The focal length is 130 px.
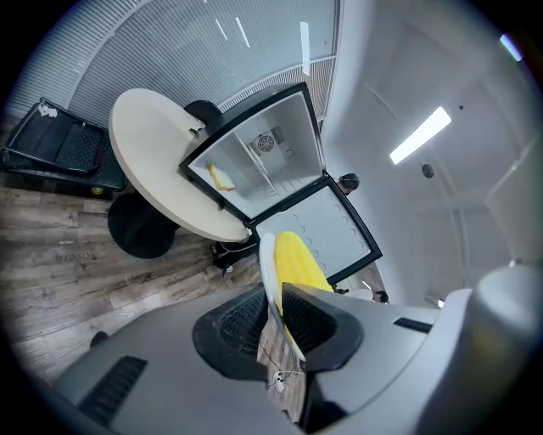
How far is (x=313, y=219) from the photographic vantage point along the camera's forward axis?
0.534 meters

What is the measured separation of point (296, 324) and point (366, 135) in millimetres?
3772

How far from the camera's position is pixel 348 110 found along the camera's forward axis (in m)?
2.030

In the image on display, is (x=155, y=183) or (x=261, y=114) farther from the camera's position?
(x=261, y=114)

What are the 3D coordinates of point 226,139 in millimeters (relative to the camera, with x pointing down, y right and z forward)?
(-349, -204, 497)

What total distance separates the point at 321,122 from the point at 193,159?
267.4 centimetres

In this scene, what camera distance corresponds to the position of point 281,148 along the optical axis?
613 millimetres

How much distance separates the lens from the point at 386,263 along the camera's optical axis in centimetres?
236.6

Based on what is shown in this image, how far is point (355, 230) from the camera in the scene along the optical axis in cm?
46.9

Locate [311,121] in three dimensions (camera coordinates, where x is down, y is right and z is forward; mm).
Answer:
(-325, 129, 361)

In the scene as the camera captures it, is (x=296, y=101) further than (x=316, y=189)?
No

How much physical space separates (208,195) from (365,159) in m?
3.472

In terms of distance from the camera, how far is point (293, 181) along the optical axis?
61.7 centimetres

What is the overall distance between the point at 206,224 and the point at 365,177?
341.6cm

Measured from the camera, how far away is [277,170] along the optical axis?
69.9cm

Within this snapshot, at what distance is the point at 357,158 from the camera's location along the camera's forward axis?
8.587 ft

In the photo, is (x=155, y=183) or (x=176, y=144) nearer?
(x=155, y=183)
